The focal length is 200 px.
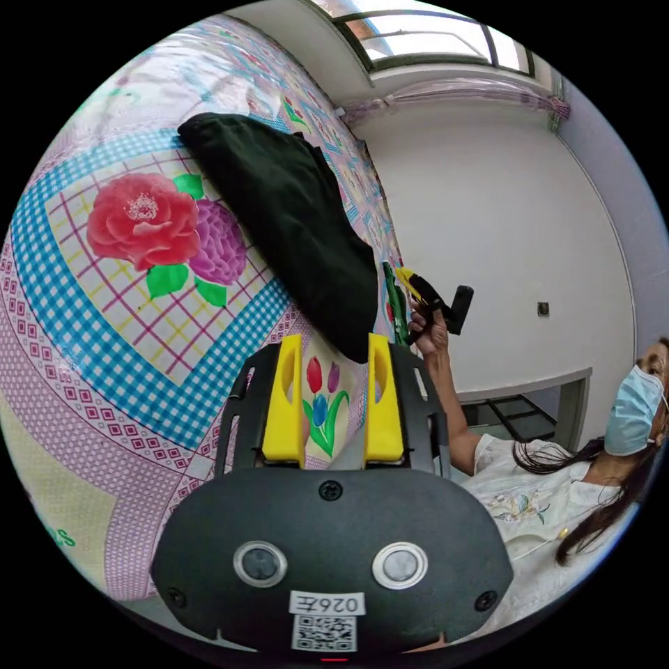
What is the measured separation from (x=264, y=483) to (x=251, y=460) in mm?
16

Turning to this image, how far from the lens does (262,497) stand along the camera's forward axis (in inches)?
1.67

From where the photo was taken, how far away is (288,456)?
6.3 centimetres

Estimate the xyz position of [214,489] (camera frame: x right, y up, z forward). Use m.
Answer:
(-0.037, -0.045, 0.042)

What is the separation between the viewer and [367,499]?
0.142 ft

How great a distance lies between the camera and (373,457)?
0.063 m

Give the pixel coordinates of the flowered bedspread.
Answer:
(104, 334)

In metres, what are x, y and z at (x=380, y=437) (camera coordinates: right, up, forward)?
(0.016, -0.036, 0.067)

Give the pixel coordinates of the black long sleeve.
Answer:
(285,216)

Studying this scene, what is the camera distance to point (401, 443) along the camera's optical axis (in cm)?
6.5

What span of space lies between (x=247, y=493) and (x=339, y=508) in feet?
0.087

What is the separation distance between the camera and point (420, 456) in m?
0.061

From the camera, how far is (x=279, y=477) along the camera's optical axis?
48 mm

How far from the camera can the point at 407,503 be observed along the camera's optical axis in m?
0.041

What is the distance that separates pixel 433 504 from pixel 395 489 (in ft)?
0.041
